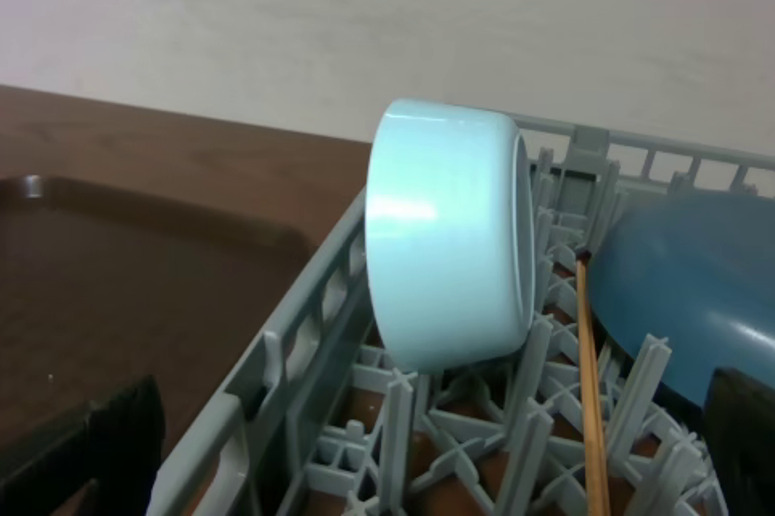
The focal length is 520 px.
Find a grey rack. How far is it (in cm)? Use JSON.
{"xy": [262, 434], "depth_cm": 20.1}
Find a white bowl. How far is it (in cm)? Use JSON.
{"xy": [449, 208], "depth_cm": 17.7}
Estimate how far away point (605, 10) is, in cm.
52.3
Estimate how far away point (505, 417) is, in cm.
27.9
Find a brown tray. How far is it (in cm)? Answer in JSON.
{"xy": [102, 285], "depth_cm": 35.7}
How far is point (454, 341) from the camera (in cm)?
18.9
